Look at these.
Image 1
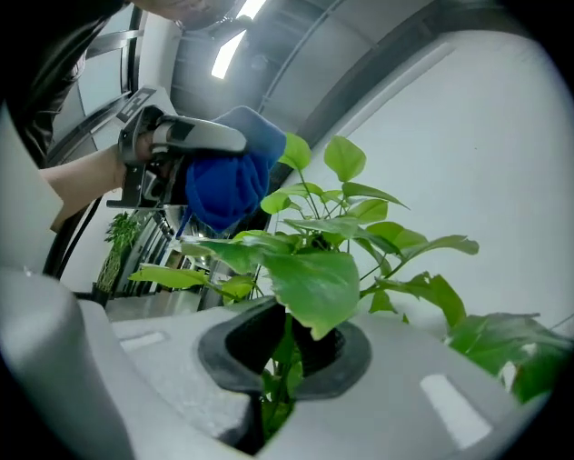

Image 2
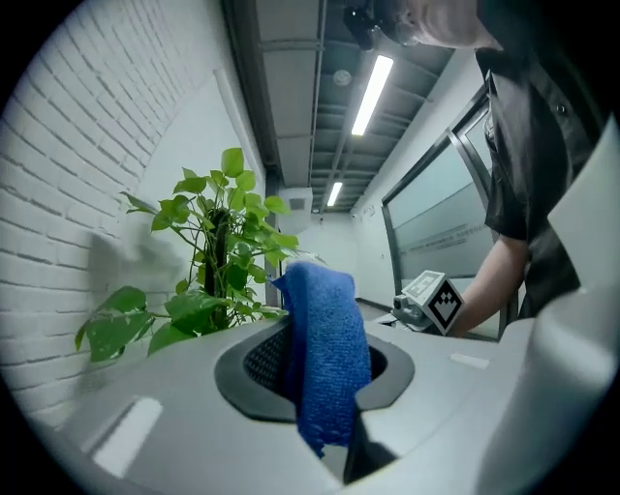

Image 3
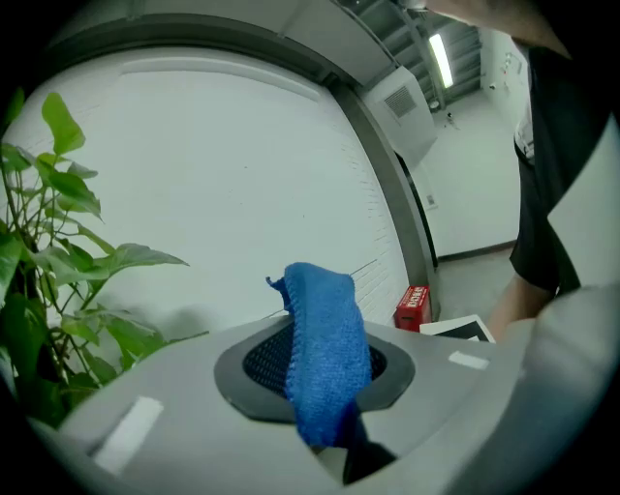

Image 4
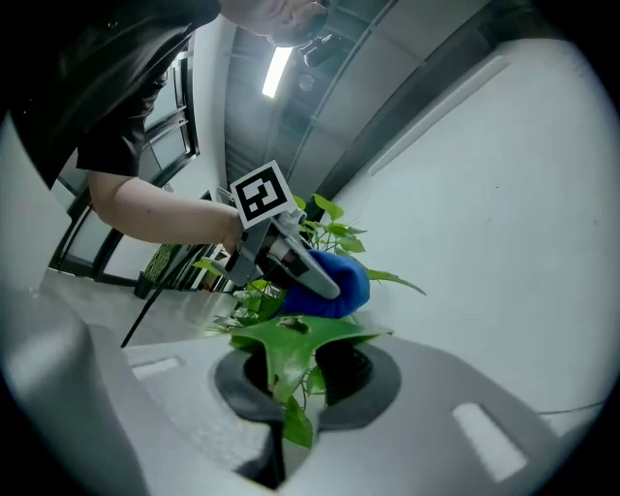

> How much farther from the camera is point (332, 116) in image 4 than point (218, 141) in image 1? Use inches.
48.4
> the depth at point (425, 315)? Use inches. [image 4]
14.7
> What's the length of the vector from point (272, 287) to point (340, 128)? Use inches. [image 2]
117.5
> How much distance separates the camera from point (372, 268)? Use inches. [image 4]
29.5
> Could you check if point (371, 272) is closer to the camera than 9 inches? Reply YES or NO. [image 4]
NO
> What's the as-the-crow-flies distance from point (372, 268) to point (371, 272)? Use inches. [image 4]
18.0
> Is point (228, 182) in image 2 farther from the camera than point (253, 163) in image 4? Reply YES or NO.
NO
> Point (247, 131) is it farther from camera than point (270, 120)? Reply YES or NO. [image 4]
YES
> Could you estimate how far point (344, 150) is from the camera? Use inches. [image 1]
9.5
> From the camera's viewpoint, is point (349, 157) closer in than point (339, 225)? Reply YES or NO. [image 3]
NO
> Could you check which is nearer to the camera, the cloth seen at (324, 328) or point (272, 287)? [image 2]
cloth seen at (324, 328)
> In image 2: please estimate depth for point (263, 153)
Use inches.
98.1
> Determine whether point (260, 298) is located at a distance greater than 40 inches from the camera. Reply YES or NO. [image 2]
YES
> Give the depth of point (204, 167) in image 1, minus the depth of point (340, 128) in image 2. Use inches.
-78.2
